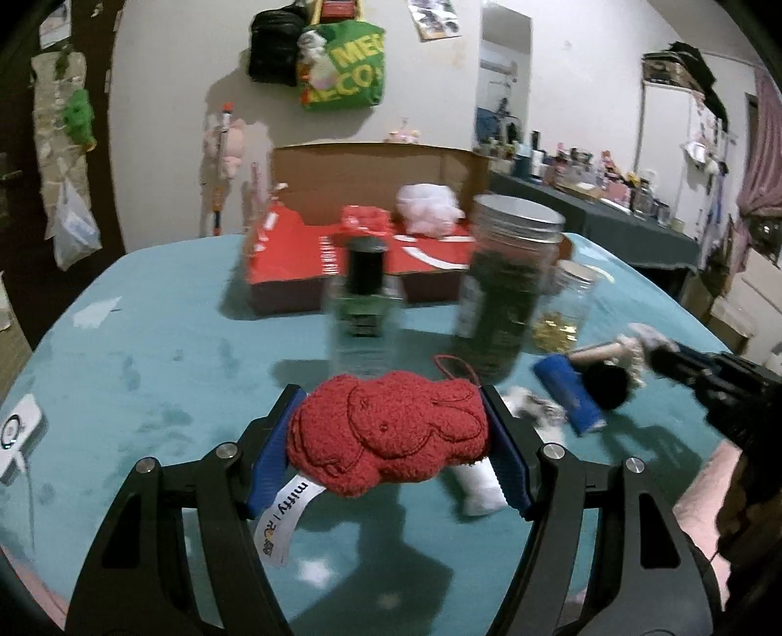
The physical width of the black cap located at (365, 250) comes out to 2 centimeters.
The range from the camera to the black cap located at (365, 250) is 15 centimeters.
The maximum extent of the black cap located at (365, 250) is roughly 3 centimeters.
